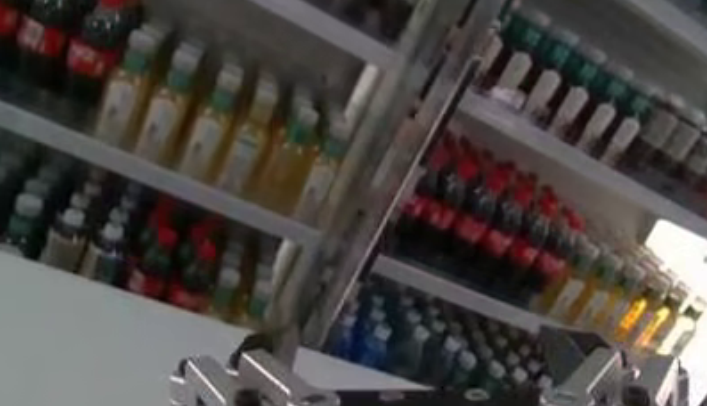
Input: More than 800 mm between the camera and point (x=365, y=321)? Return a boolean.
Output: True
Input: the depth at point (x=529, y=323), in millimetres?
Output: About 1257 mm.
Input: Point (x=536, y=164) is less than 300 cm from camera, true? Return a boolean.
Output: True
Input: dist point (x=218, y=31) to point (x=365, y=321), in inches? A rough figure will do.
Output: About 27 in.
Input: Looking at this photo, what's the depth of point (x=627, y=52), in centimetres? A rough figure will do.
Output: About 144 cm.
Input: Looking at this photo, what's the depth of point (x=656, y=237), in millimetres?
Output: About 1624 mm.
